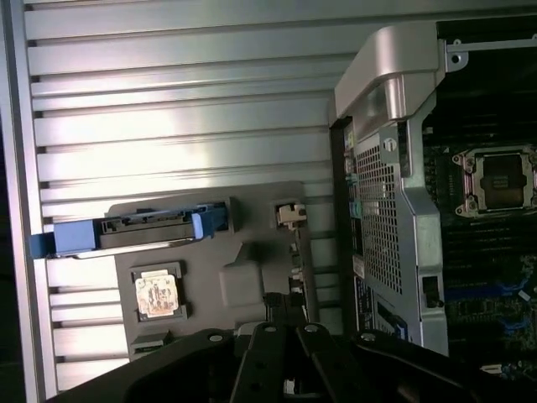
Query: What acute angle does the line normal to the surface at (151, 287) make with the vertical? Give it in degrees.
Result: approximately 3°
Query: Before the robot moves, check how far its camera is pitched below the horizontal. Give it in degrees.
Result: approximately 88°
